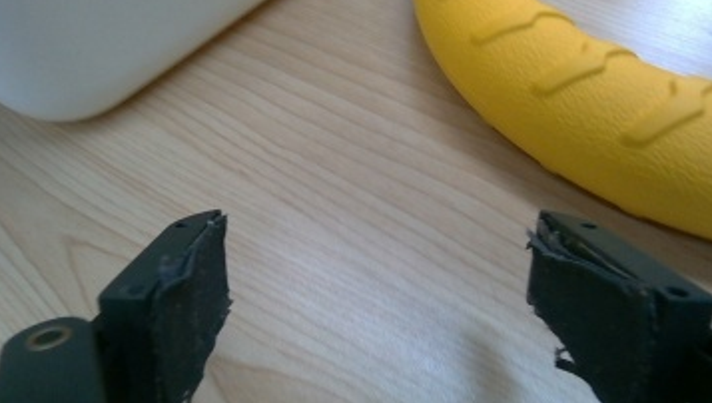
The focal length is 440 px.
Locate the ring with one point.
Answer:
(605, 102)

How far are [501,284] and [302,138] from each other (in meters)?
0.092

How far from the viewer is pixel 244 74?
0.196 meters

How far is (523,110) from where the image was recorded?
13.9 centimetres

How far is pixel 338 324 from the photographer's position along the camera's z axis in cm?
13.0

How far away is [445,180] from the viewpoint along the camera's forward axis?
0.158 metres

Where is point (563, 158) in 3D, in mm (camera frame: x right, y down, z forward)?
(64, -13, 137)

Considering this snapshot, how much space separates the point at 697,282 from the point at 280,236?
5.13 inches

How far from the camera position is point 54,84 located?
15.8 centimetres

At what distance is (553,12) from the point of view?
143 millimetres

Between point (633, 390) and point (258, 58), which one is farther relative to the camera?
point (258, 58)

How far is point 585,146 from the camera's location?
130 mm

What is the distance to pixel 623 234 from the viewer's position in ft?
0.470

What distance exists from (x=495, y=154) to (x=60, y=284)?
160 millimetres

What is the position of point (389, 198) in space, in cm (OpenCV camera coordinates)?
(1.2, -0.1, 15.5)

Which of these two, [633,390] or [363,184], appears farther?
[363,184]

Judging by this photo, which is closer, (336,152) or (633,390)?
(633,390)

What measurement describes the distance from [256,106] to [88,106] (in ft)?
0.218
